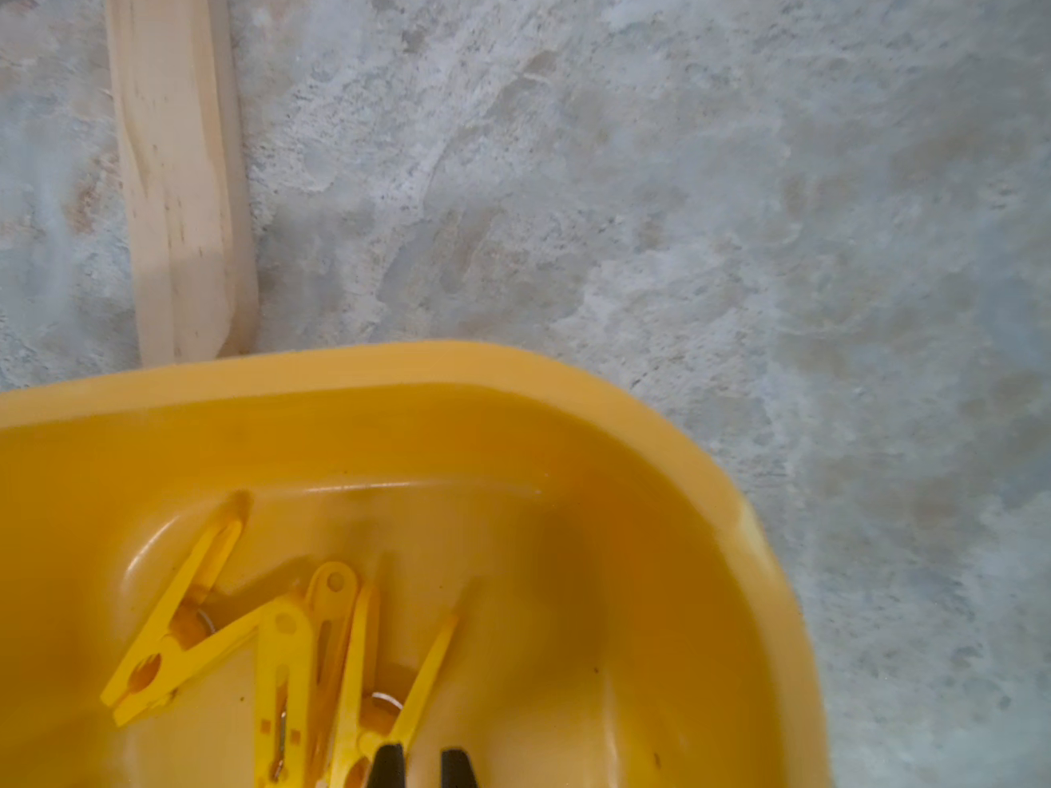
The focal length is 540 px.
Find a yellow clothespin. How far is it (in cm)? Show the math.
Position in the image: (377, 718)
Edges: (336, 706), (414, 733)
Size in pixels = √((414 − 336)² + (733 − 706)²) = 83 px
Actual size ≈ 2.0 cm
Depth = focal length × actual size ÷ size in pixels = 540 × 2.0 ÷ 83 = 13.0 cm
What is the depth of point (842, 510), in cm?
12.5
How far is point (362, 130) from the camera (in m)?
0.14
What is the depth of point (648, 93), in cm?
13.3
